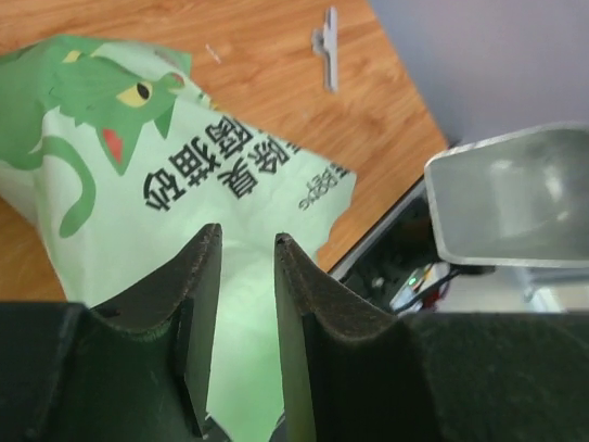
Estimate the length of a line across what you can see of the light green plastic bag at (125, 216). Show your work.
Real size ≈ 14.8 cm
Edge pixels: (64, 289), (215, 111)
Size in pixels = sqrt((215 - 64)^2 + (289 - 111)^2) = 233 px
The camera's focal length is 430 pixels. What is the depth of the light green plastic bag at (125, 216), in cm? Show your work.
Distance = focal length * real size / size in pixels = 430 * 14.8 / 233 = 27.3 cm
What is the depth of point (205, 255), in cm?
11.4
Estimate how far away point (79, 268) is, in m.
0.231
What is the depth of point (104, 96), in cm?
28.3
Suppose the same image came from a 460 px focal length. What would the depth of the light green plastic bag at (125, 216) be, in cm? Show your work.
Distance = focal length * real size / size in pixels = 460 * 14.8 / 233 = 29.2 cm
